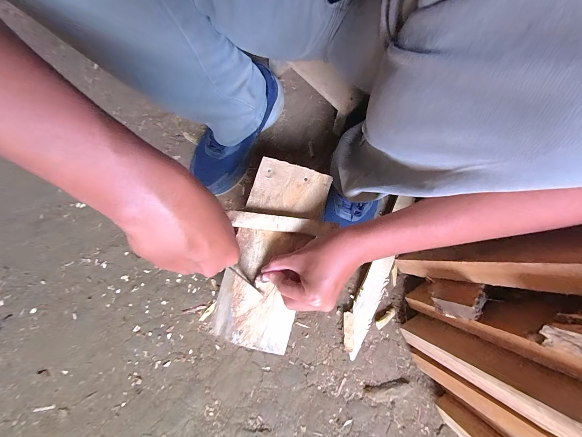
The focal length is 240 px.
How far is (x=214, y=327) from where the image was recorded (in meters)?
0.355

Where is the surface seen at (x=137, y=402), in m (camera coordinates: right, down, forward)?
(-0.268, 0.322, 0.427)

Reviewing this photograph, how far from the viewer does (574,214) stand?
0.183m

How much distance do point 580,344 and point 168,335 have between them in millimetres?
534

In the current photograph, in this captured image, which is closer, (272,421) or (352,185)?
(352,185)

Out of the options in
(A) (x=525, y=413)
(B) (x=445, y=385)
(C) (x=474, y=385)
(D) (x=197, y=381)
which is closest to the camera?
(A) (x=525, y=413)

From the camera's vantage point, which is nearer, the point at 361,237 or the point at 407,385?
the point at 361,237

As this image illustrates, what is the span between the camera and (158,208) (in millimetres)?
163

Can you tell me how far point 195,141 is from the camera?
0.552m

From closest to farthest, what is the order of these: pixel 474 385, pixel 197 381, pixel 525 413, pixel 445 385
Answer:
pixel 525 413 → pixel 474 385 → pixel 445 385 → pixel 197 381

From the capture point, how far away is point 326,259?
287 mm

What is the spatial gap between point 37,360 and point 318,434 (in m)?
0.522

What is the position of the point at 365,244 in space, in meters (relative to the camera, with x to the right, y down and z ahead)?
(0.085, 0.029, 0.280)

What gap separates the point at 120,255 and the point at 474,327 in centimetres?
60.3

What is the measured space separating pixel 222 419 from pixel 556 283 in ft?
1.645

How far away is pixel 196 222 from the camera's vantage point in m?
0.188

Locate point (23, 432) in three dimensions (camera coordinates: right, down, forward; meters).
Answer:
(-0.461, 0.369, 0.422)

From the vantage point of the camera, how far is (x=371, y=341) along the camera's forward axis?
0.458 metres

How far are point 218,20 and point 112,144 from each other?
8.24 inches

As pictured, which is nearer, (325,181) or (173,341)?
(325,181)

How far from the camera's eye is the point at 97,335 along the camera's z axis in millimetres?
452

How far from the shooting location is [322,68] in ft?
1.439

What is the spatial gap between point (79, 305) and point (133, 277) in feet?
0.349
